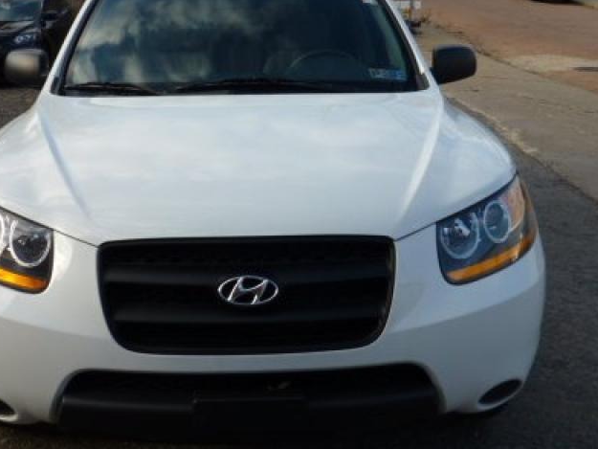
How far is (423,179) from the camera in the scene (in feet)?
8.72

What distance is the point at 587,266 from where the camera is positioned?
5195 mm

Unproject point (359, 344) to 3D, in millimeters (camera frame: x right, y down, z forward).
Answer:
(171, 341, 2407)

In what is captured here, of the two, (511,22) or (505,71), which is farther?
(511,22)

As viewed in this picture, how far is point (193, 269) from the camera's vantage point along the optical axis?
239 centimetres

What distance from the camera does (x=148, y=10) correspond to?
401 centimetres

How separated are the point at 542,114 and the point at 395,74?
7.75m

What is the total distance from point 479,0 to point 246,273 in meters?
36.2

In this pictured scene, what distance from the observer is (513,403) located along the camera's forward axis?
3396 millimetres

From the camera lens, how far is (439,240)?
2.51 metres

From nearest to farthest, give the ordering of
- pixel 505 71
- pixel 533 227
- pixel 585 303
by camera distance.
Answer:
pixel 533 227 < pixel 585 303 < pixel 505 71

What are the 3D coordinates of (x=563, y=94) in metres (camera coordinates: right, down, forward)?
(4.23, -2.09, 13.43)

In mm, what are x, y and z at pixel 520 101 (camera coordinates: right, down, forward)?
(3171, -1764, 12004)

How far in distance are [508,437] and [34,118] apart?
87.9 inches

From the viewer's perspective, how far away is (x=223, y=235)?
92.8 inches

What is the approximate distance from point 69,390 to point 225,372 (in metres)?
0.46

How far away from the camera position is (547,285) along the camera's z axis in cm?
481

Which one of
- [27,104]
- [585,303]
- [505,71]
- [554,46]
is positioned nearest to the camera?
[585,303]

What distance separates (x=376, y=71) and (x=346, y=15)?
455 mm

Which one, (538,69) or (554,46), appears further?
(554,46)

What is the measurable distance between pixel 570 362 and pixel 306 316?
6.21ft

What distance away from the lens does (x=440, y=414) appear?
250 cm

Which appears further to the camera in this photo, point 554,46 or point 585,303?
point 554,46
